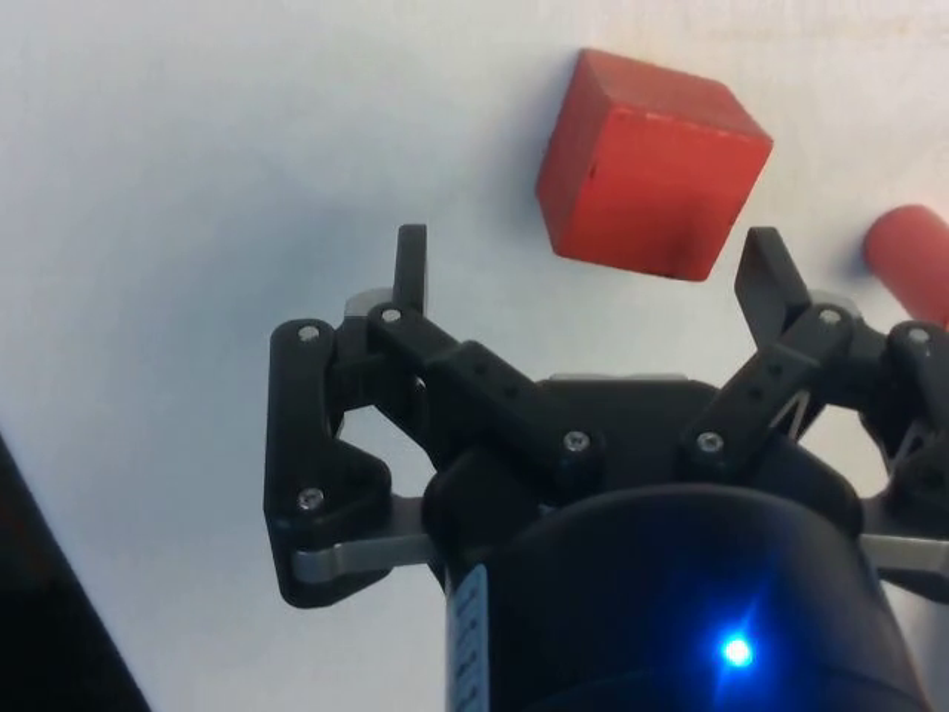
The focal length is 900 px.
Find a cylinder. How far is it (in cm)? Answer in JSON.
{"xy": [911, 257], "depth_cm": 31.1}
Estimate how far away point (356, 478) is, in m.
0.148
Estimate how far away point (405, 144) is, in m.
0.301
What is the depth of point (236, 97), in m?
0.289
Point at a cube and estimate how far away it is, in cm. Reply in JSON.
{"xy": [653, 165], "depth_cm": 25.7}
